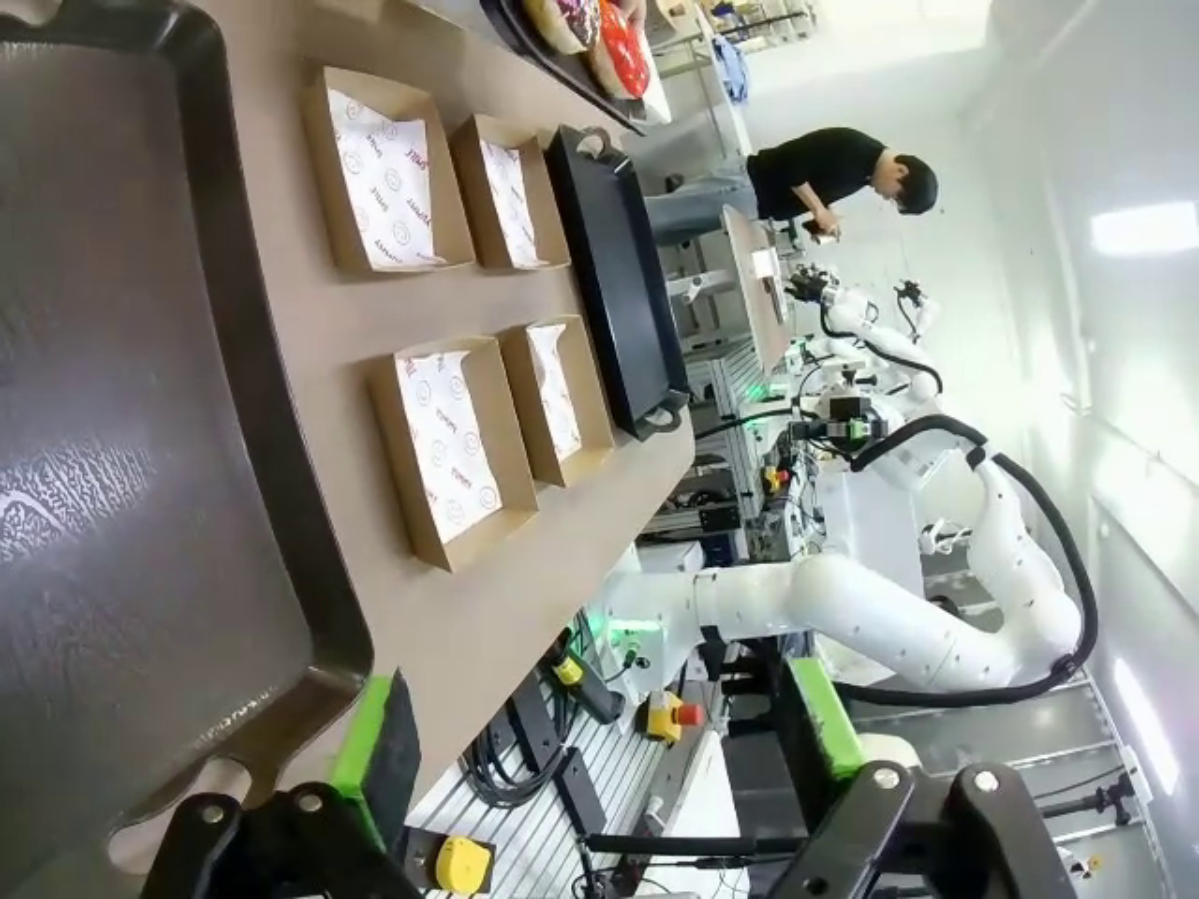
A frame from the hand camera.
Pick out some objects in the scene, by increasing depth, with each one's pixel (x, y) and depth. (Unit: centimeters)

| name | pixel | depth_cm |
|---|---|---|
| dark brown baking tray | [177, 594] | 26.1 |
| white printed paper liner | [384, 162] | 44.7 |
| white printed paper liner | [461, 489] | 48.7 |
| brown cardboard box | [452, 242] | 50.0 |
| brown cardboard box | [484, 366] | 52.5 |
| brown cardboard box | [486, 227] | 55.6 |
| yellow emergency stop button | [461, 866] | 56.6 |
| brown cardboard box | [523, 373] | 57.1 |
| white printed paper liner | [503, 165] | 61.9 |
| white printed paper liner | [559, 409] | 65.8 |
| black tray | [615, 261] | 85.4 |

